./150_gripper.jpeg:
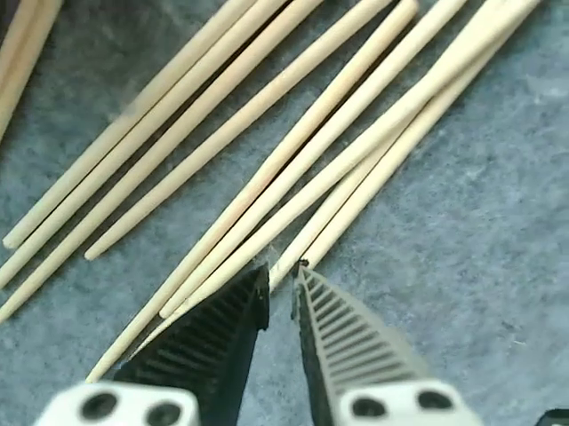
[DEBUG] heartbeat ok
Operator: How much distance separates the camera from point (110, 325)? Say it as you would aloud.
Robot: seven inches
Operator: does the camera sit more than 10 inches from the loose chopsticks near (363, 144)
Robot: nope
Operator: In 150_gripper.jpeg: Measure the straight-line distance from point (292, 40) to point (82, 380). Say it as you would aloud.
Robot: seven inches
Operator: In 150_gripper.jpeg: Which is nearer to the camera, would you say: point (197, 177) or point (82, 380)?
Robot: point (197, 177)
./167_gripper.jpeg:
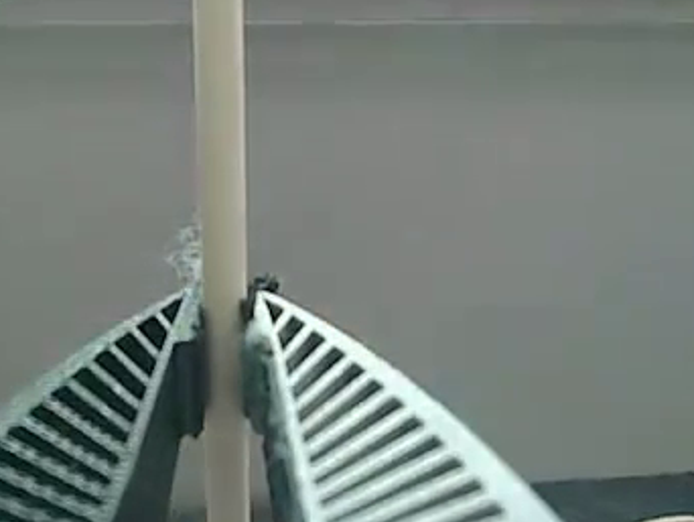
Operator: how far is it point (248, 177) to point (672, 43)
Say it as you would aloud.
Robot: seven inches
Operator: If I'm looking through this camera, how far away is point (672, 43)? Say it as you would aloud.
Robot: fifteen inches
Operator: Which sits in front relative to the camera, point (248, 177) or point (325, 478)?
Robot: point (325, 478)
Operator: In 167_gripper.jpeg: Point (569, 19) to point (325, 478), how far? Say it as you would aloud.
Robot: twelve inches
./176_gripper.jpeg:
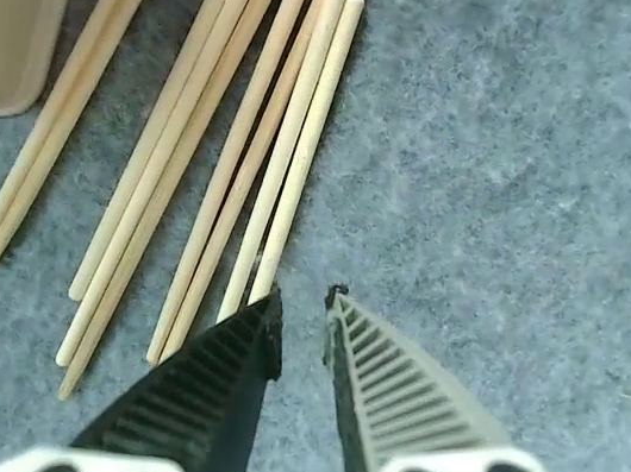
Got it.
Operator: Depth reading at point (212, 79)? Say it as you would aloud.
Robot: six inches
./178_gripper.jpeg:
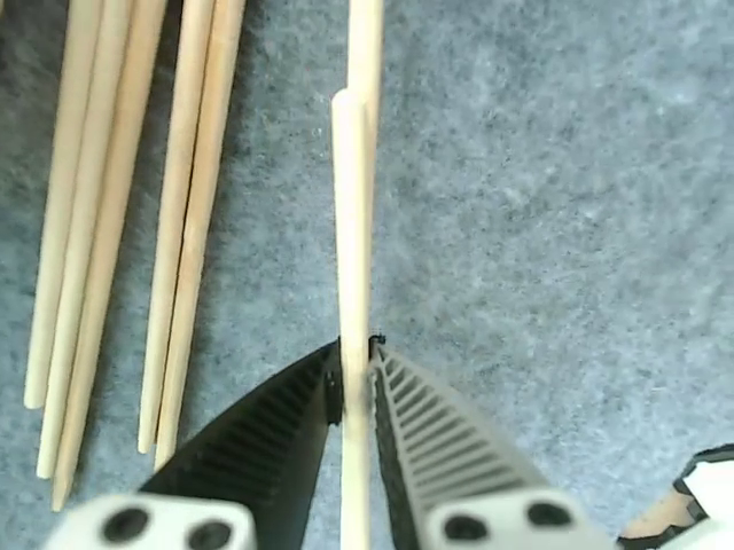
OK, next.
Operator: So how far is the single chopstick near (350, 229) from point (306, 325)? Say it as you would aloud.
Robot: two inches
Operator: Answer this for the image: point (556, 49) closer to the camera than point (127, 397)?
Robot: yep
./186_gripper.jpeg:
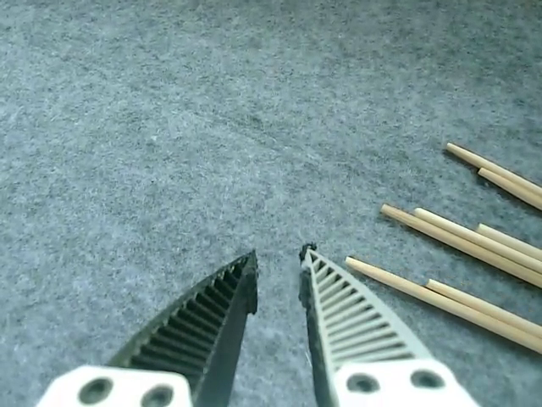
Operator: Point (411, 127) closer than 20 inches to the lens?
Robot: yep
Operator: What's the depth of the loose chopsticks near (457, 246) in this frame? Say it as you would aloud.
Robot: seven inches
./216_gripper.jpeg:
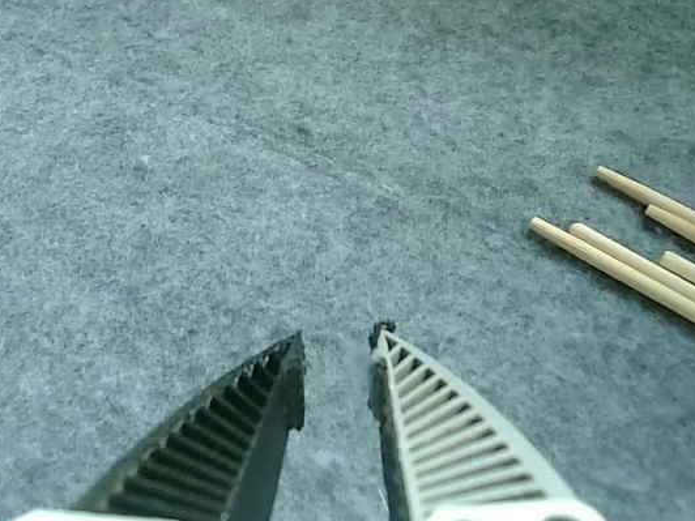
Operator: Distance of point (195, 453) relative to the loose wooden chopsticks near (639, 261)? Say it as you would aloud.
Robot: six inches
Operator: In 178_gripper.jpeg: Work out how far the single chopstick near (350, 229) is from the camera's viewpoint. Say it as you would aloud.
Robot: four inches
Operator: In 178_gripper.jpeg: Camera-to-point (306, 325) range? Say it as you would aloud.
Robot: six inches
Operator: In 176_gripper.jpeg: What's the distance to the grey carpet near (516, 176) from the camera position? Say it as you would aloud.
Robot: six inches
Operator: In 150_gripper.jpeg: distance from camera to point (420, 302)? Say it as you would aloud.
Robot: six inches
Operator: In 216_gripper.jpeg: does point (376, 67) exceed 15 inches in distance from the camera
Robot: nope
